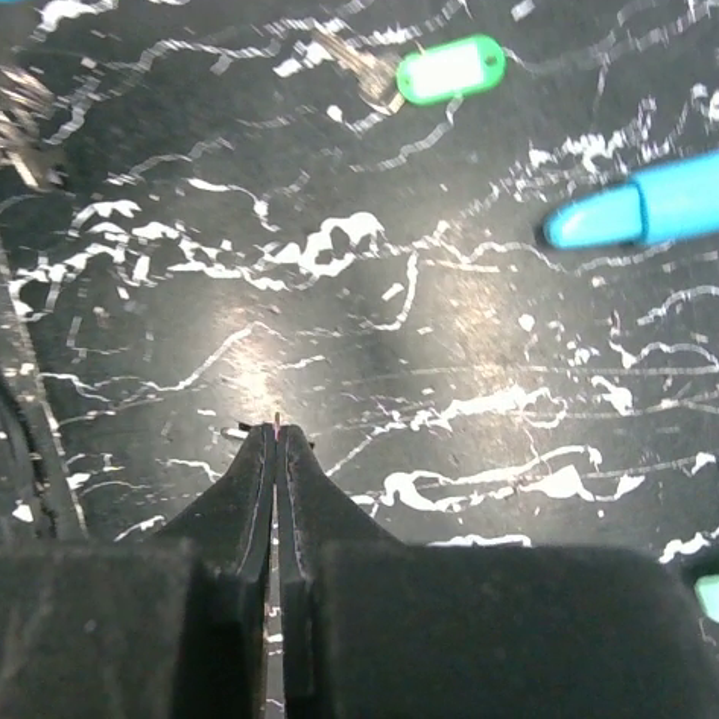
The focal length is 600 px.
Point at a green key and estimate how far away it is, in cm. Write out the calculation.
Pixel: (467, 66)
Opposite edges: (399, 86), (504, 55)
Size in the image = √((504 − 399)² + (86 − 55)²) = 109 px
Actual size ≈ 4.9 cm
Depth = focal length × actual size ÷ size in the image = 600 × 4.9 ÷ 109 = 27.0 cm
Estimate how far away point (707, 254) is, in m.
0.266
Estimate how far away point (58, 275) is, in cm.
32.4
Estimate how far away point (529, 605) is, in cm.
3.1
